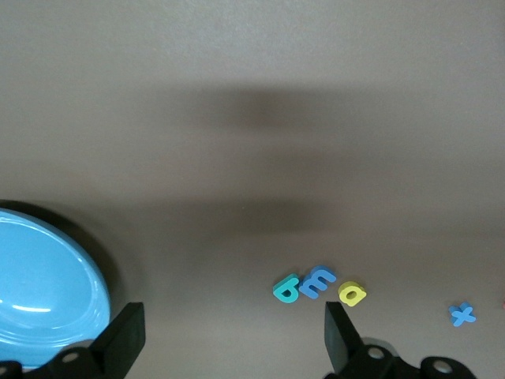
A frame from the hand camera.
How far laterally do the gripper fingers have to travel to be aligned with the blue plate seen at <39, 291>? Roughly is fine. 22 cm left to line up with the blue plate seen at <39, 291>.
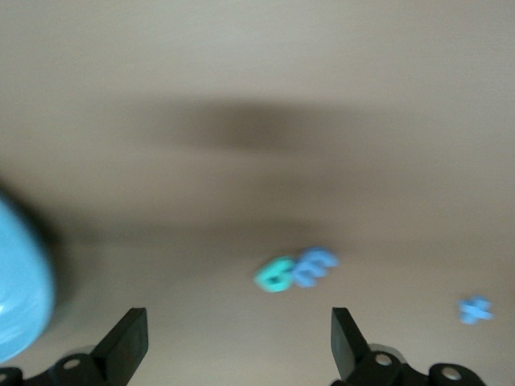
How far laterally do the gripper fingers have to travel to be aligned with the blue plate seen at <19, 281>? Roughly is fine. 19 cm left to line up with the blue plate seen at <19, 281>.
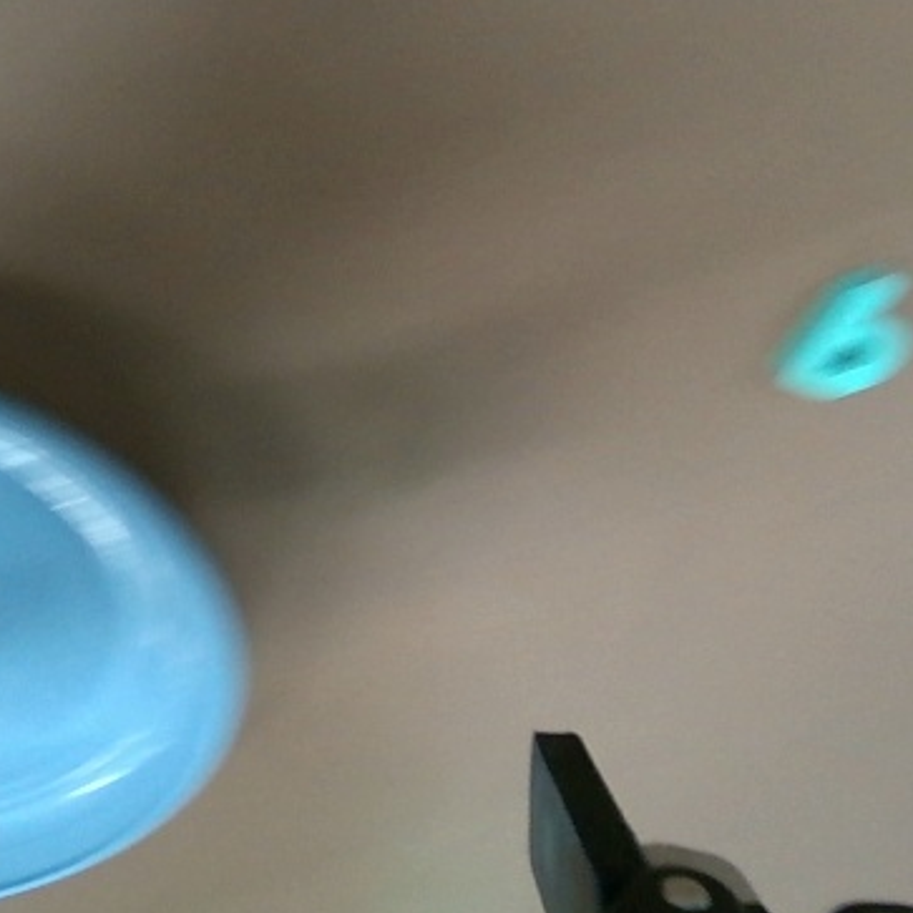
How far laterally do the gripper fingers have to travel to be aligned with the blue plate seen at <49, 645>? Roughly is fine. 6 cm left to line up with the blue plate seen at <49, 645>.
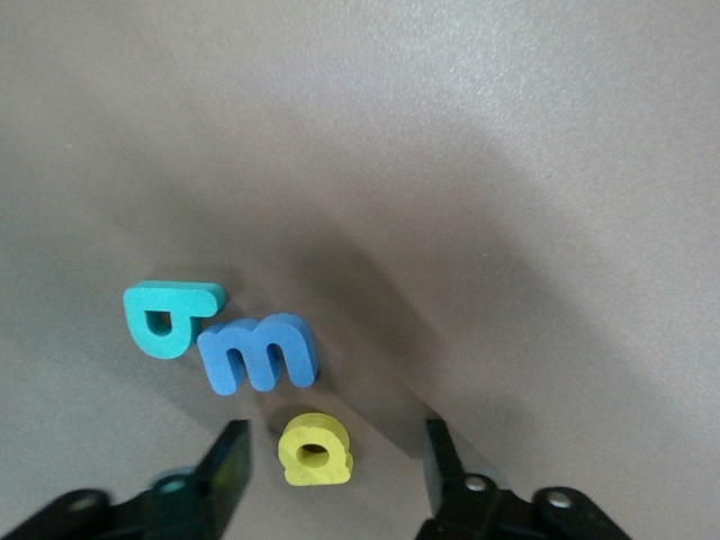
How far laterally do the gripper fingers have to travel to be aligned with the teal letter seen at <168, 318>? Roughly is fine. 6 cm left to line up with the teal letter seen at <168, 318>.
